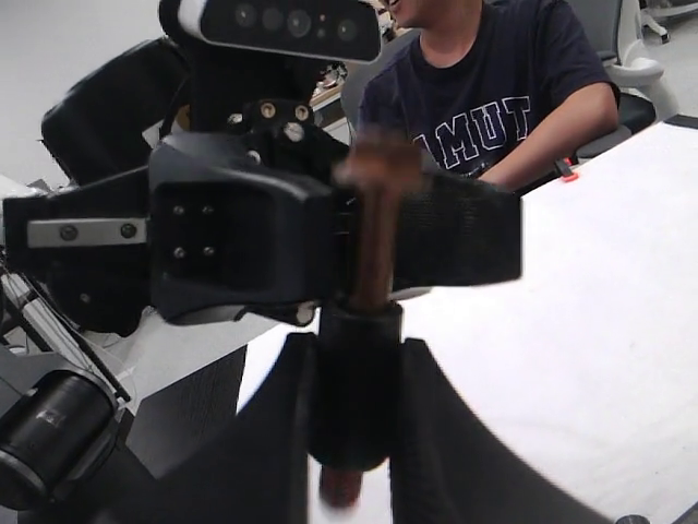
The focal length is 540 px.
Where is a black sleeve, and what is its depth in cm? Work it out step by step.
Position in the image: (354, 383)
Edges: (349, 470), (361, 314)
Span in the image = √((361 − 349)² + (470 − 314)²) = 156 px
Real span ≈ 3.2 cm
Depth = focal length × real span ÷ span in the image = 540 × 3.2 ÷ 156 = 11.1 cm
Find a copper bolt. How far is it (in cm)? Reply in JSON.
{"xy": [376, 240], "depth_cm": 10.2}
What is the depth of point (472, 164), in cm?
100.9
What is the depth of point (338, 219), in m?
0.12
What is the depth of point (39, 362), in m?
0.44
